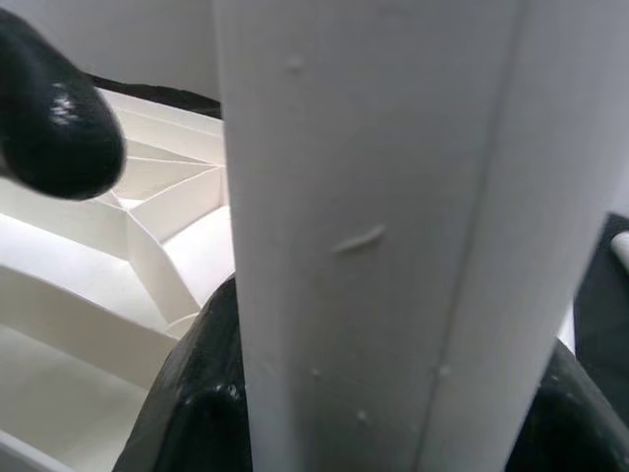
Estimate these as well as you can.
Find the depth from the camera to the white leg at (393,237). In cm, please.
5
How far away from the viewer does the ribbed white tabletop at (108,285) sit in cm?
23
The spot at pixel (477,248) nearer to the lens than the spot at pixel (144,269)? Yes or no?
yes
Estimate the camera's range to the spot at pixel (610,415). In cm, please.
6
